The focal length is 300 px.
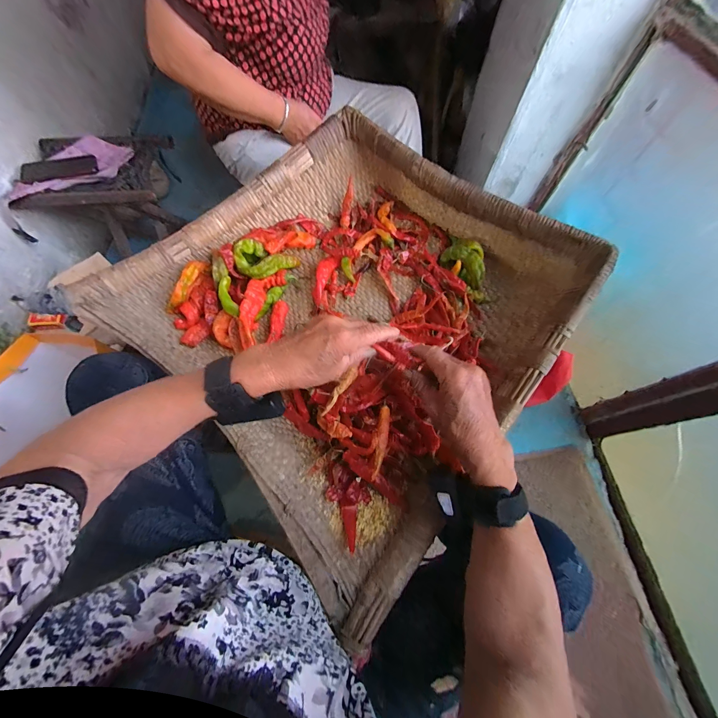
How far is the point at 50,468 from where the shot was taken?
0.772ft

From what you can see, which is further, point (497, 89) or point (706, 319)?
point (497, 89)

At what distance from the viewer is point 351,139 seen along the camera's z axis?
2.054 feet

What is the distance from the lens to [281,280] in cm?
55.7

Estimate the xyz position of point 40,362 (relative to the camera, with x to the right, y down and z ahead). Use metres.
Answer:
(-0.677, 0.008, 0.643)

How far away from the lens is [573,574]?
1.010ft

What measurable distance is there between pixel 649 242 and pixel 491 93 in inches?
21.98

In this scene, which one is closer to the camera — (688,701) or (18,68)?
(688,701)

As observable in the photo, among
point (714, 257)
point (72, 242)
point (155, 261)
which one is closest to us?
point (155, 261)

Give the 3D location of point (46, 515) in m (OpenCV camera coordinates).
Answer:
(-0.215, 0.108, 0.209)

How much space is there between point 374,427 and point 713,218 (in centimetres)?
75.8

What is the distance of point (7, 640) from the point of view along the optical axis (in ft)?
0.550

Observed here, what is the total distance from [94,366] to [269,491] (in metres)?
0.296

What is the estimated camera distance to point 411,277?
1.896 feet

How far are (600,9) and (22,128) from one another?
1.336 metres

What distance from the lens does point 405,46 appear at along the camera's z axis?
102.5cm

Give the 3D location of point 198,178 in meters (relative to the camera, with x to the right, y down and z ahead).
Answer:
(-0.597, -0.675, 1.131)

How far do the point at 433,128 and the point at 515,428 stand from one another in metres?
1.098

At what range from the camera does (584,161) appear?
2.584 feet

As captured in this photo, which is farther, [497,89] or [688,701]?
[497,89]

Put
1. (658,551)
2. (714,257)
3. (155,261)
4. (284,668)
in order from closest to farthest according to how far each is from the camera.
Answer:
1. (284,668)
2. (155,261)
3. (714,257)
4. (658,551)

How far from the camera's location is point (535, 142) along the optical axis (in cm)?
80.0

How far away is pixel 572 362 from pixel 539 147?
23.37 inches
